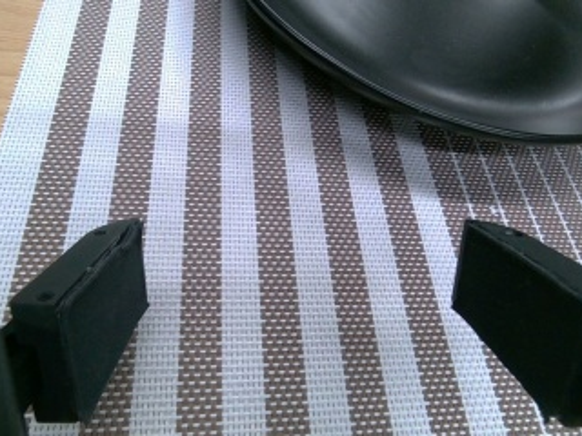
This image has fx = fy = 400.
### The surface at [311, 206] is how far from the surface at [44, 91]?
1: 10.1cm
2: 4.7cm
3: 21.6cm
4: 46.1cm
1

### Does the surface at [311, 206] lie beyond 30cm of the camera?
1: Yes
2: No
2

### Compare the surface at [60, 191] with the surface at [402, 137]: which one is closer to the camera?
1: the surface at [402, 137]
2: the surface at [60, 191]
2

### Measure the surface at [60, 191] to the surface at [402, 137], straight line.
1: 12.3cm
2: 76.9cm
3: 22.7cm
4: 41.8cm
1

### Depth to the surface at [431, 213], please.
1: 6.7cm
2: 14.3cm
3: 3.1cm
2

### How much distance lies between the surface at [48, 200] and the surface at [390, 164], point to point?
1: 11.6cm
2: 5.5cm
1

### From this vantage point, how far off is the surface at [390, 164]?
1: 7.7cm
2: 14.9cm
2

